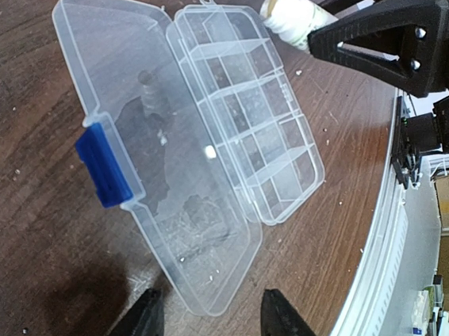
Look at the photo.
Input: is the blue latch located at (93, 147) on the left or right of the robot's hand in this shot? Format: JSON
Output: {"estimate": "left"}
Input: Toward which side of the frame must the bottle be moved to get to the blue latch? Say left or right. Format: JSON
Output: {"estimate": "left"}
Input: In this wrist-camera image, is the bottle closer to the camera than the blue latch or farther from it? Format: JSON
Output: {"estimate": "farther"}
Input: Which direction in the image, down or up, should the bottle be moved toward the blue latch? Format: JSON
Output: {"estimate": "down"}
